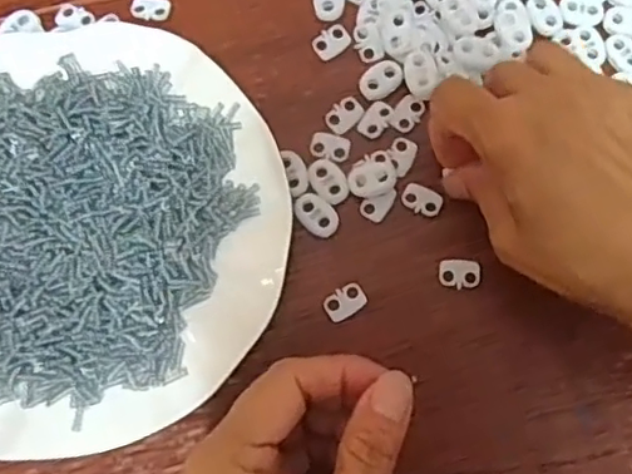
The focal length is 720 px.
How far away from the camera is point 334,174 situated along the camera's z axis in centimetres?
34.0

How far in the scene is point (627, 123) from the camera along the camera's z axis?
255mm

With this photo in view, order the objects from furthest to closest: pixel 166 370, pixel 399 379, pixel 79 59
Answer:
1. pixel 79 59
2. pixel 166 370
3. pixel 399 379

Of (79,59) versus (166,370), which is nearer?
(166,370)

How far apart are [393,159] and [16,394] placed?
0.191 meters

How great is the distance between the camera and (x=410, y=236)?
1.100 ft

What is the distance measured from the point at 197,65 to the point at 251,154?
0.163 feet

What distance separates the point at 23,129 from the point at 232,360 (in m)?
0.141

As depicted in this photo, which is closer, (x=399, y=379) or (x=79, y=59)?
(x=399, y=379)

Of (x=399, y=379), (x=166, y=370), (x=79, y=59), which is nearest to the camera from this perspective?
(x=399, y=379)

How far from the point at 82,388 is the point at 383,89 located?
19.0cm

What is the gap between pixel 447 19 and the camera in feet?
1.129

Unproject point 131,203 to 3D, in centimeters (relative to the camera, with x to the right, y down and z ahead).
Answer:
(-8.1, -1.5, 33.2)

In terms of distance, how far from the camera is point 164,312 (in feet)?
1.064

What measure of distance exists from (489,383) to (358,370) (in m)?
0.089

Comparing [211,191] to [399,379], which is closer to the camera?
[399,379]

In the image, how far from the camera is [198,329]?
321 millimetres

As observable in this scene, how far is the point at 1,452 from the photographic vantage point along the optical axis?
0.309 meters

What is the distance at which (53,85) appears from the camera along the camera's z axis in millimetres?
344

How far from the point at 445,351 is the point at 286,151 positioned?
0.392ft

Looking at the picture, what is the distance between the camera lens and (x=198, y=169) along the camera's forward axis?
0.333 metres

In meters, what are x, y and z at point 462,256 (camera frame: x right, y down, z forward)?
(0.069, 0.009, 0.331)

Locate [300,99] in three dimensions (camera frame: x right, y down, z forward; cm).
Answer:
(-0.6, -6.7, 35.1)
